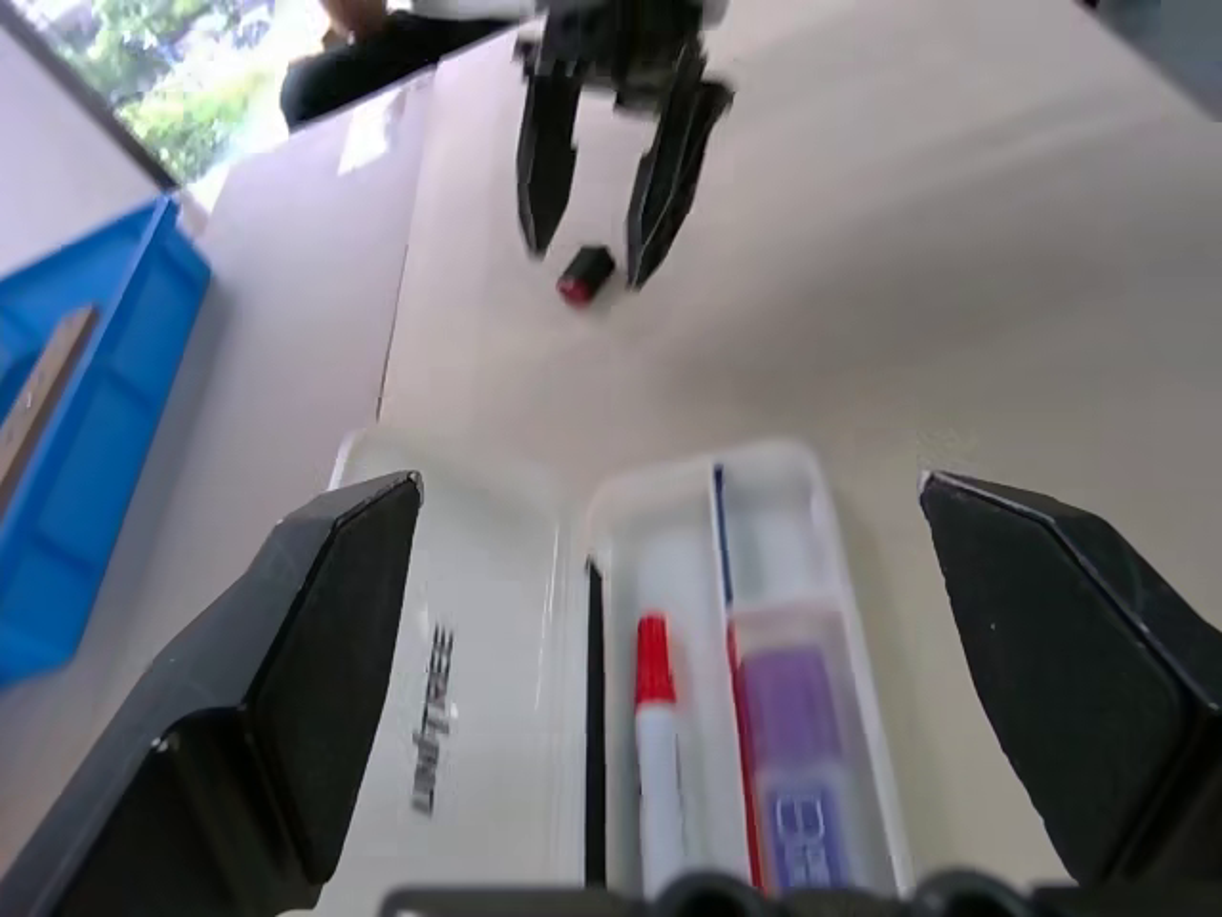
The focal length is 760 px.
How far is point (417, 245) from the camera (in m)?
0.472
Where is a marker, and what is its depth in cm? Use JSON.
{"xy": [663, 854], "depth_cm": 20.9}
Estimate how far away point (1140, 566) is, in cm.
7.1
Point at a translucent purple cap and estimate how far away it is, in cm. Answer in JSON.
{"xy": [787, 686], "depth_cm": 22.1}
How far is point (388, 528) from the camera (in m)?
0.092
